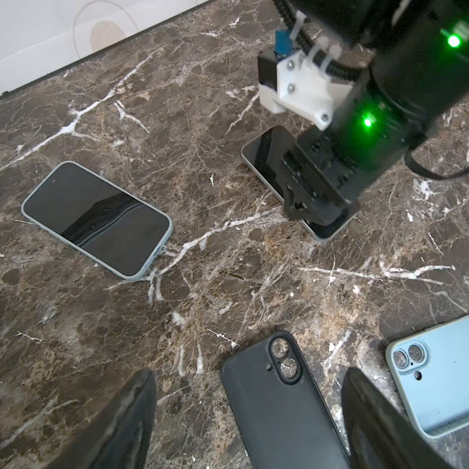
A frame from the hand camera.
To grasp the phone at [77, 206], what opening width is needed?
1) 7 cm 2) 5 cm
1

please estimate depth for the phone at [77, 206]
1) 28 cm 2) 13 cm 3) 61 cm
1

